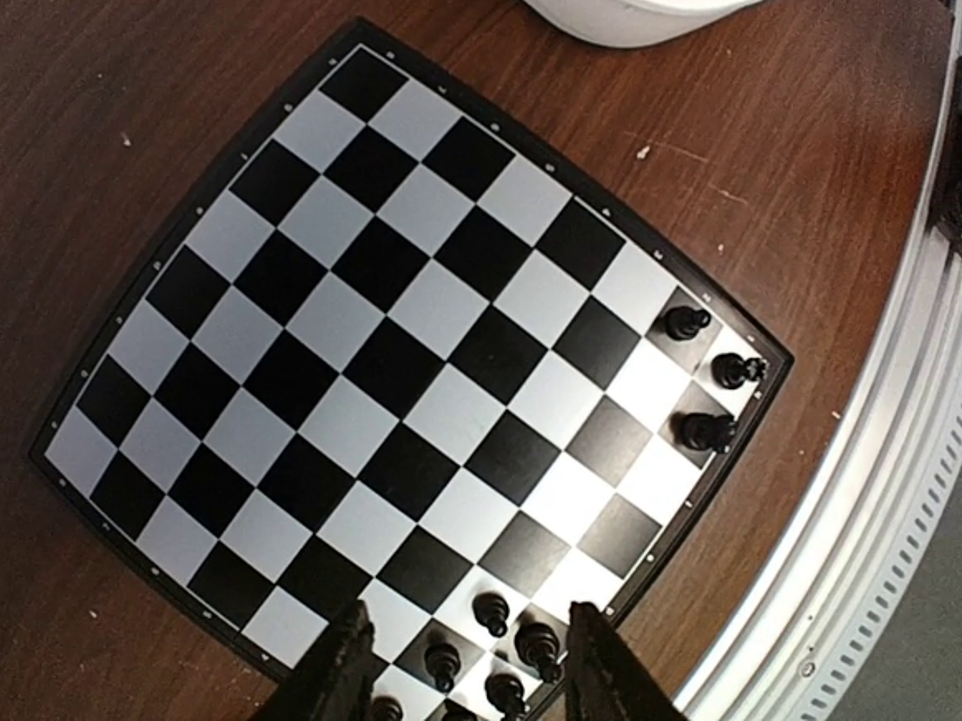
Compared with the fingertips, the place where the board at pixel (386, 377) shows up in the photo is higher.
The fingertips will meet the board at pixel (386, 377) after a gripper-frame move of 0.035m left, 0.023m down and 0.142m forward.
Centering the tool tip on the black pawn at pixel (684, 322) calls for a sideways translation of 0.096m right.
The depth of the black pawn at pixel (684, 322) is 0.238m.
